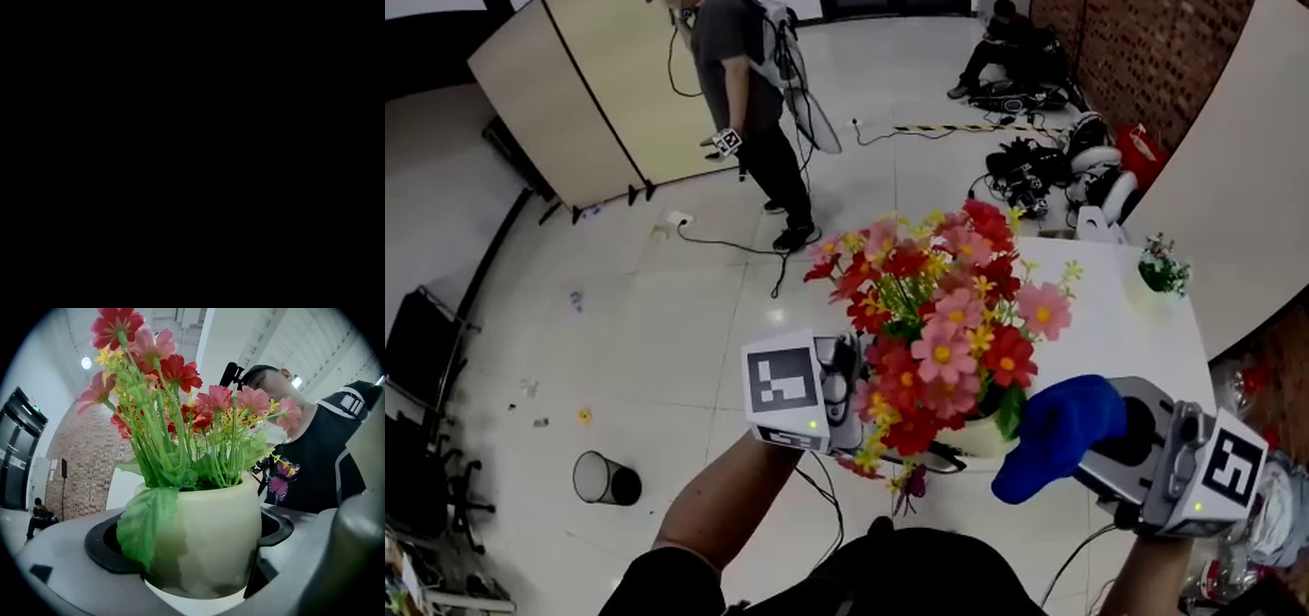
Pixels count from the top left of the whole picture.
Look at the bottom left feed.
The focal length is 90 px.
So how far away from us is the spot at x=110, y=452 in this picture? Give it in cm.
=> 147
